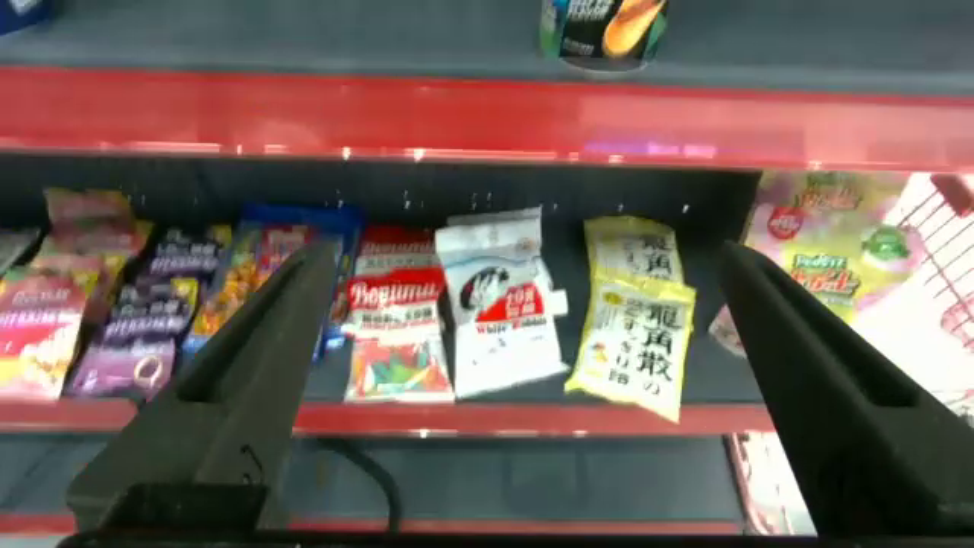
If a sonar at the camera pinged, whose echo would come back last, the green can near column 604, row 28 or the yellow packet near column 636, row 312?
The yellow packet
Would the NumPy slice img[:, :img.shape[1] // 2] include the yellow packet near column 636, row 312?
No
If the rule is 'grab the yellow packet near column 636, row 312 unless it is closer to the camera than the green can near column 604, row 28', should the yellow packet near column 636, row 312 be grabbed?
Yes
